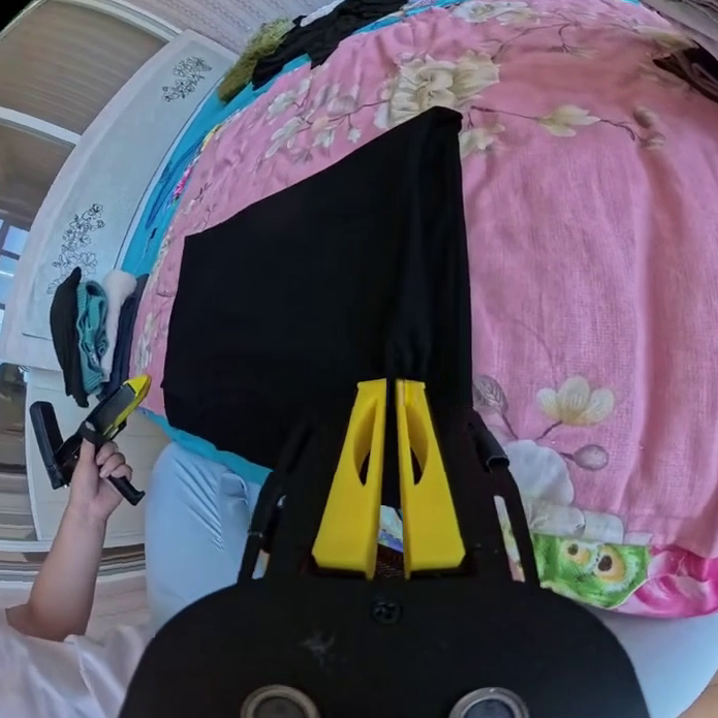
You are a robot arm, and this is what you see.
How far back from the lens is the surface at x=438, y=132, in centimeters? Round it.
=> Approximately 20 cm.
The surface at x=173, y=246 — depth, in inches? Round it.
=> Approximately 23 in.
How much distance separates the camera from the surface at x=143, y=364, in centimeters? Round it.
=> Approximately 52 cm.
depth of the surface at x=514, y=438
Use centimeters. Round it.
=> Approximately 14 cm.
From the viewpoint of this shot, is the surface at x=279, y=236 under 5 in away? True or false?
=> False.
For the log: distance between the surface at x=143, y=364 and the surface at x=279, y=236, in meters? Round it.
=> Approximately 0.45 m.
